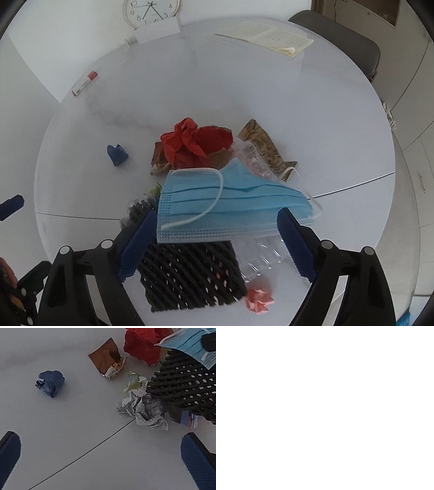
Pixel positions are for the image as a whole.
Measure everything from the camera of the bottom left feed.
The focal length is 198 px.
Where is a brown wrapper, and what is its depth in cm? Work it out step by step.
Pixel: (107, 361)
Edges: (96, 368), (119, 352)
Size in pixels = sqrt((119 - 96)^2 + (368 - 352)^2) = 28 px
Actual size: about 4.6 cm
Distance from the camera = focal length * actual size / size in pixels = 198 * 4.6 / 28 = 32.5 cm
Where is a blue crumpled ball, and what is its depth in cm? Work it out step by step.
Pixel: (51, 383)
Edges: (39, 374), (61, 388)
Size in pixels = sqrt((61 - 39)^2 + (388 - 374)^2) = 26 px
Actual size: about 4.1 cm
Distance from the camera = focal length * actual size / size in pixels = 198 * 4.1 / 26 = 31.2 cm
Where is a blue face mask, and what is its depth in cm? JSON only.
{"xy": [193, 340], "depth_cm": 22.3}
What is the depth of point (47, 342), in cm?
37.6
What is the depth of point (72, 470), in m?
0.25
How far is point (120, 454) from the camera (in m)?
0.26
